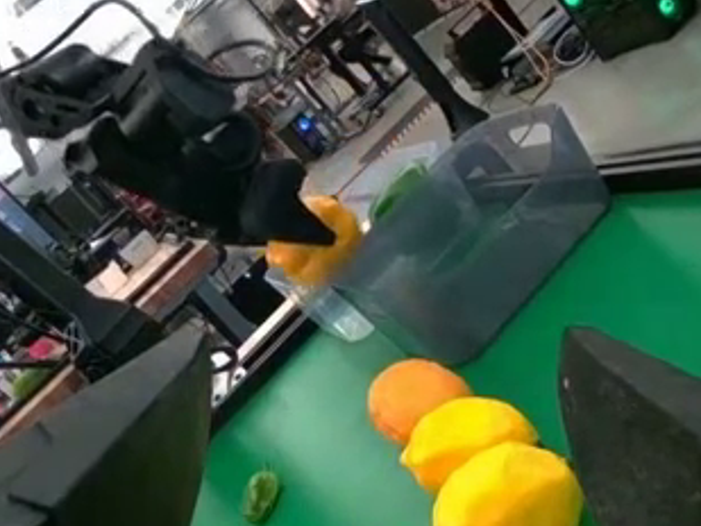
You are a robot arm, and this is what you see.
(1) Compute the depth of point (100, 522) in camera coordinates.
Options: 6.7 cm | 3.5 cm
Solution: 6.7 cm
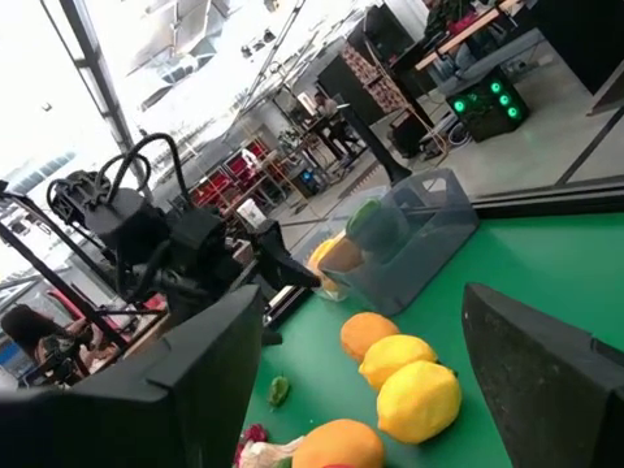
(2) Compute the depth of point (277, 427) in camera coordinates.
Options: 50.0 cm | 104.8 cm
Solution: 50.0 cm
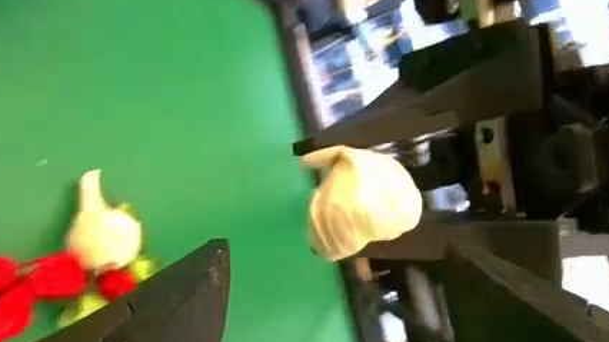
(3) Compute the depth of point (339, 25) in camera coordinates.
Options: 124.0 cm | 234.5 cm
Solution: 234.5 cm
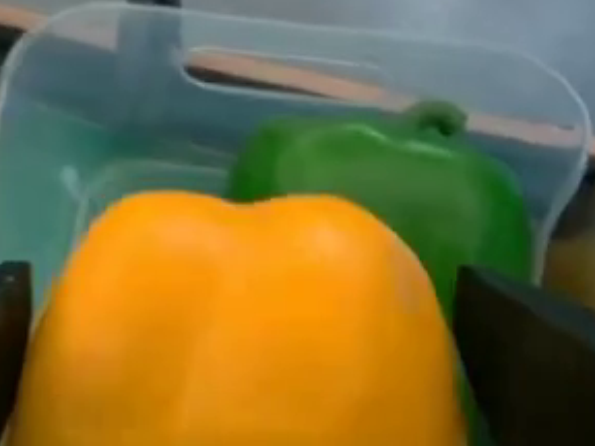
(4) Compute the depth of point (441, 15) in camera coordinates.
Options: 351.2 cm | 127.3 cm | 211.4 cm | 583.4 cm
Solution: 127.3 cm
